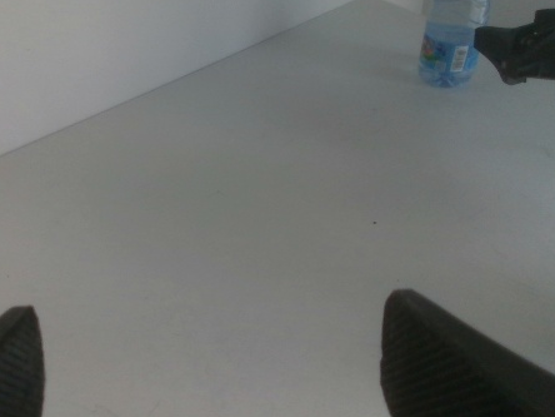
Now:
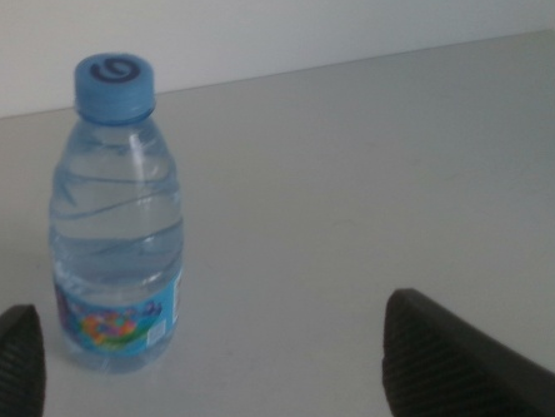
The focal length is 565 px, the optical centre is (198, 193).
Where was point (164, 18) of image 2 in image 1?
[57, 68]
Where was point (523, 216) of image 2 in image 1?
[342, 153]
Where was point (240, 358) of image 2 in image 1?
[154, 300]
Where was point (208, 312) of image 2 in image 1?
[130, 276]
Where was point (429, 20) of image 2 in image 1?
[268, 9]
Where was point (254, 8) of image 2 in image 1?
[125, 41]
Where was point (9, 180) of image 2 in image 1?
out of view
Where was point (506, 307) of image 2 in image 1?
[326, 222]
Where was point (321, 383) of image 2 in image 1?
[206, 302]
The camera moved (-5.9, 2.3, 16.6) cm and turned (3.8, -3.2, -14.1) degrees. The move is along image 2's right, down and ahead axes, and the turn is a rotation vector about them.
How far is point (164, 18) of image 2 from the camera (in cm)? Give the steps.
Match in image 1: (57, 68)
Lens distortion: small
With the camera's turn undone = (57, 68) rotated by (-3.8, 3.2, 14.1) degrees = (121, 82)
Disparity in y = 82 - 18 = 64 px
Pixels from centre = 82 - 193 = -111 px
Depth = (focal length * move down - pixels from centre * move ahead) / disparity = (565 * 2.3 - (-111) * 16.6) / 64 = (1299.5 - (-1842.6)) / 64 = 3142.1 / 64 = 49.1 cm
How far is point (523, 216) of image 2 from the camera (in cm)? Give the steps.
Match in image 1: (342, 153)
Lens distortion: small
With the camera's turn undone = (342, 153) rotated by (-3.8, 3.2, 14.1) degrees = (377, 231)
Disparity in x = 377 - 523 = -146 px
Pixels from centre = 377 - 198 = 179 px
Depth = (focal length * move right - pixels from centre * move ahead) / disparity = (565 * (-5.9) - 179 * 16.6) / (-146) = (-3333.5 - 2971.4) / (-146) = -6304.9 / (-146) = 43.2 cm
